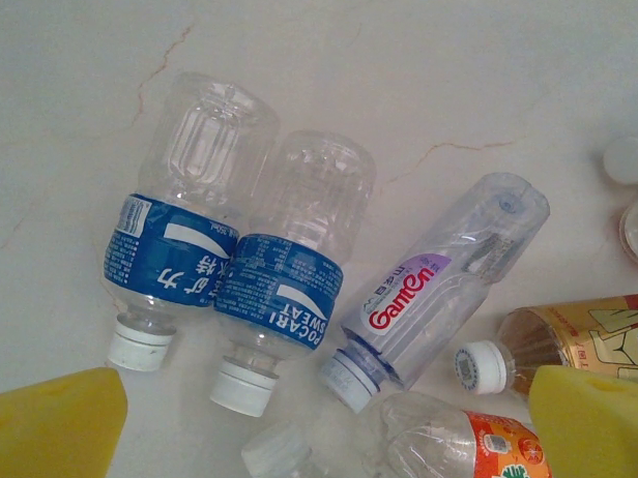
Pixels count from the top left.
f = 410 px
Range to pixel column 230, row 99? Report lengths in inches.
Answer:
8.3 inches
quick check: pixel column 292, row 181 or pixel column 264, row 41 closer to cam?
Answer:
pixel column 292, row 181
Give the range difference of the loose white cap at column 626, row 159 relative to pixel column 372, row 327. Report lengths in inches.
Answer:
3.4 inches
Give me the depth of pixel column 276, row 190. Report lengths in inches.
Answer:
9.8 inches
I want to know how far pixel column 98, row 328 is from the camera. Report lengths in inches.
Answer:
9.5 inches
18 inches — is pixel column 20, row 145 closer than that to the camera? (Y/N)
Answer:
Y
